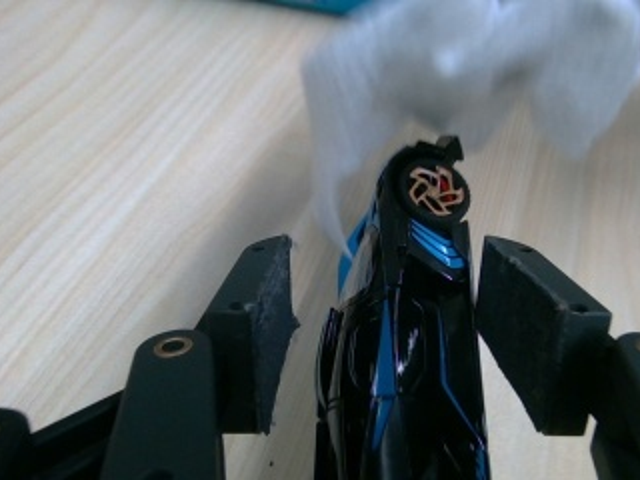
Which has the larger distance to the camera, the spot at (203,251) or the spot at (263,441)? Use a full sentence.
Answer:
Between the spot at (203,251) and the spot at (263,441), the greater distance from the camera belongs to the spot at (203,251).
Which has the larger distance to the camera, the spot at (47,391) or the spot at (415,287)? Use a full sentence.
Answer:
Between the spot at (47,391) and the spot at (415,287), the greater distance from the camera belongs to the spot at (47,391).
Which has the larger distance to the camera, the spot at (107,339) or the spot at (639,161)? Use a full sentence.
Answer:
Between the spot at (107,339) and the spot at (639,161), the greater distance from the camera belongs to the spot at (639,161).
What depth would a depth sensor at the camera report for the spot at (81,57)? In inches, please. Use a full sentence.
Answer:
Measured from the camera, the spot at (81,57) is 8.4 in away.
